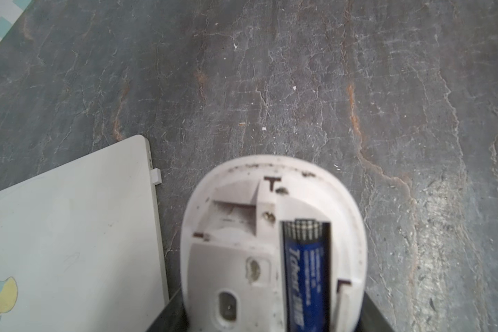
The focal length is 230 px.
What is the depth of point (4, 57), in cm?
35.9
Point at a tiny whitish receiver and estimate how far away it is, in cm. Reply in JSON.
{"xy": [155, 176], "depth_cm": 23.1}
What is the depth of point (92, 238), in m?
0.218
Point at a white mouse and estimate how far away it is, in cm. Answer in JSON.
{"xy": [273, 247], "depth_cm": 6.7}
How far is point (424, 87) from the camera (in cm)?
21.8
